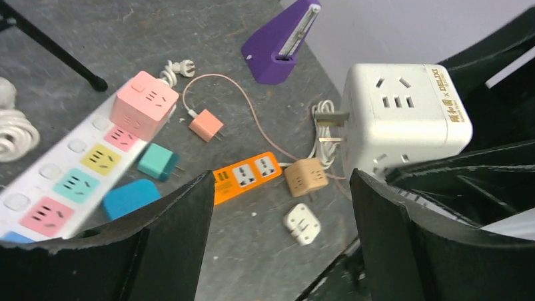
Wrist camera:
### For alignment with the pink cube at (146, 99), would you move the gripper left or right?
Left

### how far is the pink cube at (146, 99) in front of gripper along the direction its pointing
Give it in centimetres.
19.9 centimetres

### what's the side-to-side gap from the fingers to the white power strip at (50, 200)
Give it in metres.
0.257 metres left

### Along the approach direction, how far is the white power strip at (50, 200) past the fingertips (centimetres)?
7.0 centimetres

